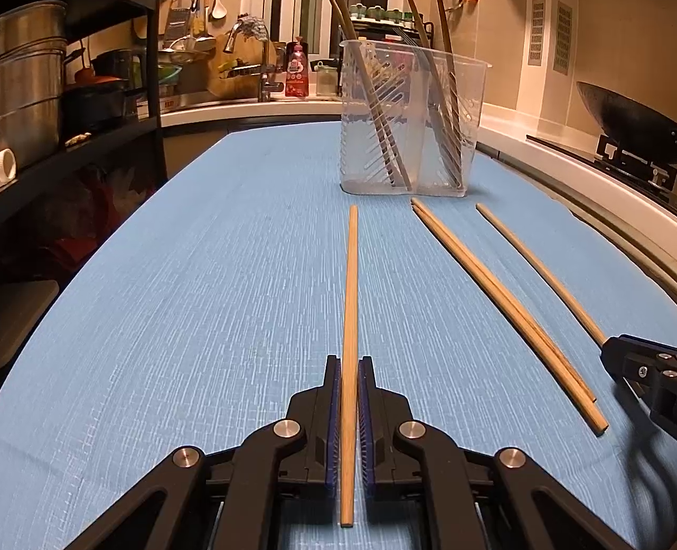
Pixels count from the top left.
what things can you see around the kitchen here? chopsticks, clear plastic holder, blue-covered table, wok, stove, faucet, metal pots, robot grippers
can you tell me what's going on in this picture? a gripper is lined up with a wooden chopstick on a blue-covered table in a kitchen, with more chopsticks and a clear plastic holder nearby.
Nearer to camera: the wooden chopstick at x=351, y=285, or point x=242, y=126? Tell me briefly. The wooden chopstick at x=351, y=285, by the look of it.
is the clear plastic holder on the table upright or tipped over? upright
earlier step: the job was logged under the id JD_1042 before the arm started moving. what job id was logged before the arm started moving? the job id was JD_1042.
